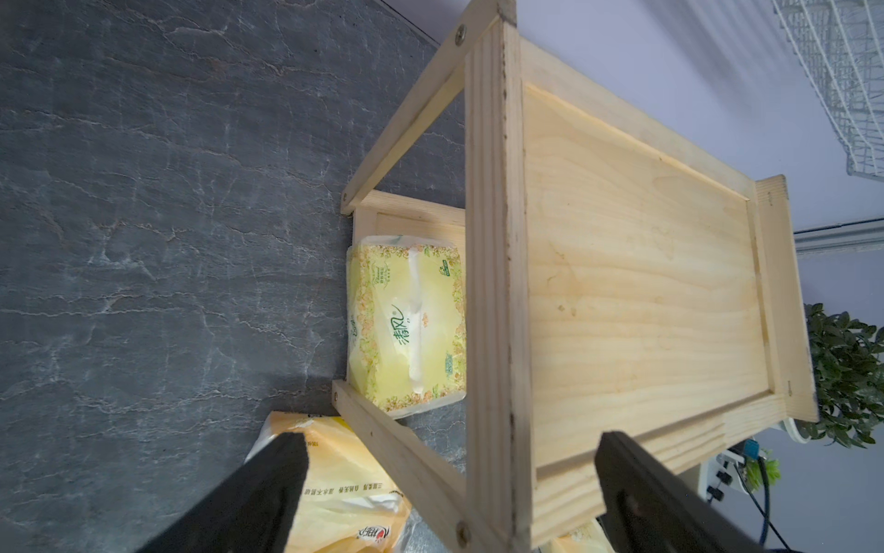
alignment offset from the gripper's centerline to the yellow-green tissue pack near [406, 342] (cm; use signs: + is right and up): -3.1, -7.1
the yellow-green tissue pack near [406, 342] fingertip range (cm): 15.6
